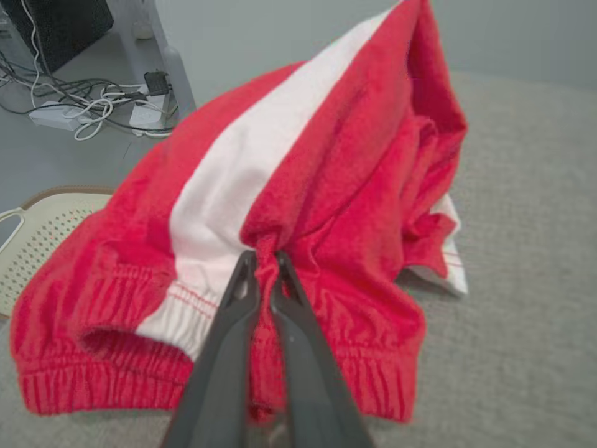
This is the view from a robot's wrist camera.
1. Find the cream perforated basket and give the pixel.
(16, 248)
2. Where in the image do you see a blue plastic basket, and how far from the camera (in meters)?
This photo doesn't show any blue plastic basket.
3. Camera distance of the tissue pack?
I don't see a tissue pack.
4. In the actual world, point (145, 60) is how far from the power strip at (57, 117)?
roughly 0.415 m
5. Along the viewing direction, how far away is point (589, 359)?
roughly 0.110 m
6. Estimate the distance between the camera and point (499, 217).
roughly 0.149 m
